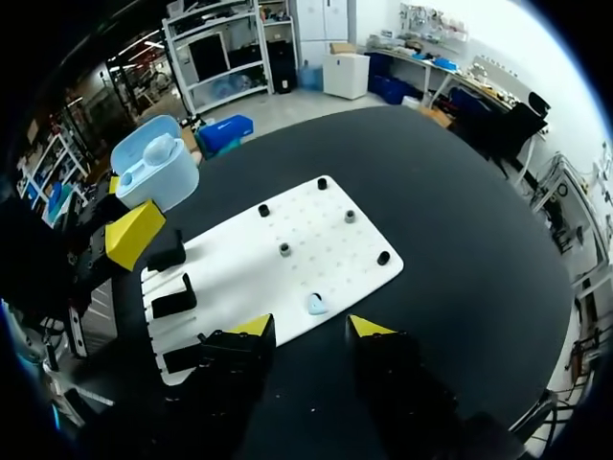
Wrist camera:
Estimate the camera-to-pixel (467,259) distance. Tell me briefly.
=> From the viewpoint of this photo, pixel (467,259) is 198mm away.
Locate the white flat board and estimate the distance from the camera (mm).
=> (315,240), 215mm
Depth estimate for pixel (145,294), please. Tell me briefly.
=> Seen from the camera, pixel (145,294) lies at a depth of 191mm.
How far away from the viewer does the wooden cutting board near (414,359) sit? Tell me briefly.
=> I can't answer that: there isn't a wooden cutting board in the photo.
